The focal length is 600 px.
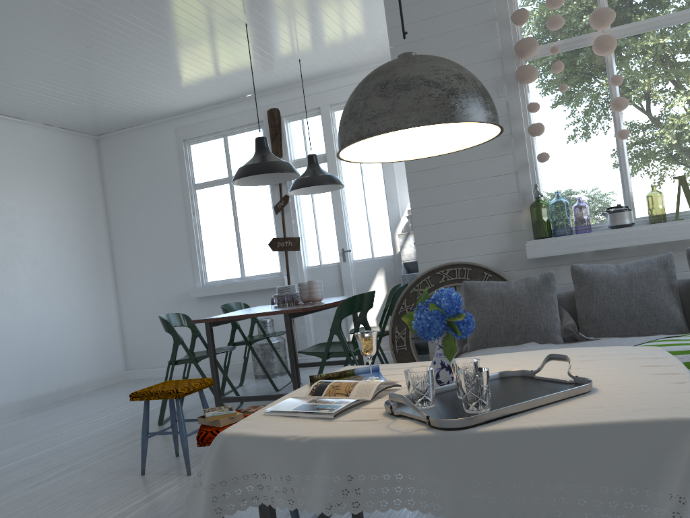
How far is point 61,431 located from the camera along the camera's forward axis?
18.9 ft

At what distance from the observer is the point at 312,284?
555cm

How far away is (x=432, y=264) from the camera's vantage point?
15.8 feet

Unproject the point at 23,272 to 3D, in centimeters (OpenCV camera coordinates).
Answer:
(-404, 3, 750)

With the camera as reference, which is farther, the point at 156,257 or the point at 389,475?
the point at 156,257

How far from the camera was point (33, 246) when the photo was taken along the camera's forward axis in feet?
25.2

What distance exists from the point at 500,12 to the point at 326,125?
338 centimetres

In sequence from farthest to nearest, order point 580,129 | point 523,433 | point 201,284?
point 201,284
point 580,129
point 523,433

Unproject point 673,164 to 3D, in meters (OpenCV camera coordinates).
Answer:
(2.33, -0.75, 4.25)

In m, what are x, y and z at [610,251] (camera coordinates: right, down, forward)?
(1.94, -0.14, 4.35)

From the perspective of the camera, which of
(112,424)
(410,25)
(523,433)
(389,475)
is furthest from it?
(112,424)

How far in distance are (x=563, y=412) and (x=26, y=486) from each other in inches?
151

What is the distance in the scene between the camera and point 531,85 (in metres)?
4.56

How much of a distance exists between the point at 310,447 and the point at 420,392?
1.21 feet

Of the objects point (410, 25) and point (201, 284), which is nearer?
point (410, 25)

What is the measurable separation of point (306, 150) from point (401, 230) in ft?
5.51

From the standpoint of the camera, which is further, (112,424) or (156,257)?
(156,257)

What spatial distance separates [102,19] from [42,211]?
3.48 m

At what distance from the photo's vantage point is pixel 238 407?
5774 mm

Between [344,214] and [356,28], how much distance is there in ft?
7.46

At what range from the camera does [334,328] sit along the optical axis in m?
4.53

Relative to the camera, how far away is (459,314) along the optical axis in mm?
2081

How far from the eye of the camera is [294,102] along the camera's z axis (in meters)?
7.76
